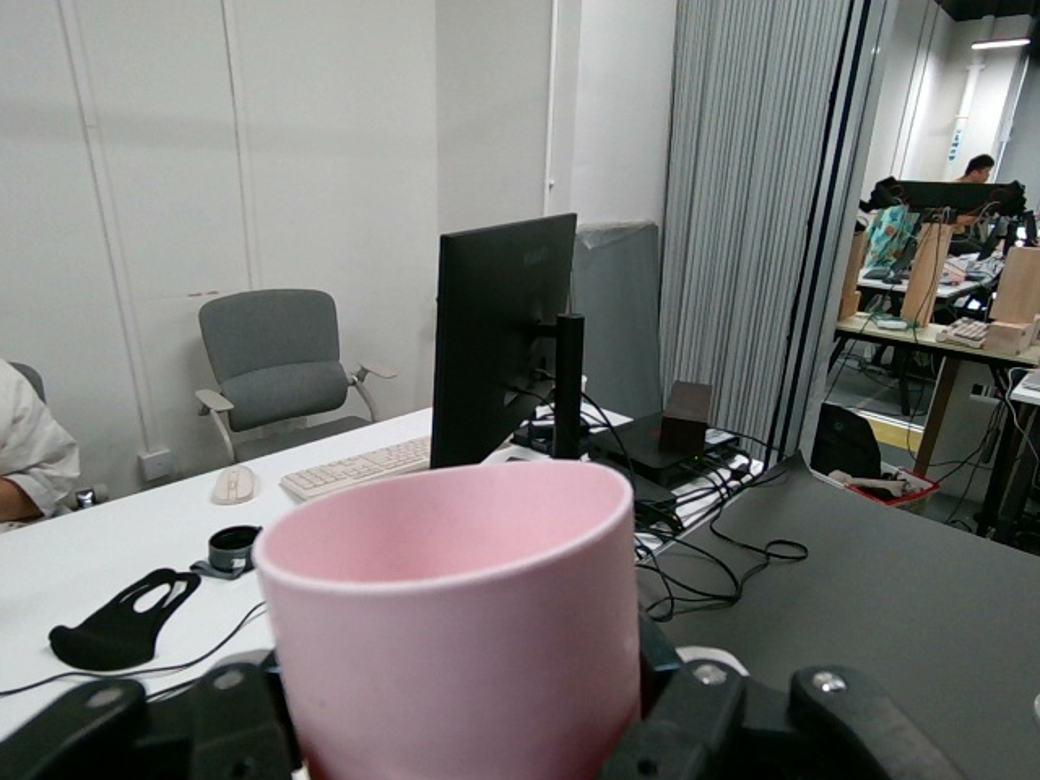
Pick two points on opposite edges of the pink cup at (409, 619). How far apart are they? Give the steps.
Actual span ≈ 6.1 cm
Edges: (270, 619), (637, 619)
Span in pixels = 637 - 270 = 367 px
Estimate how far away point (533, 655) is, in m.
0.09
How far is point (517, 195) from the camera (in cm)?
233.6
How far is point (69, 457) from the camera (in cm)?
136.5
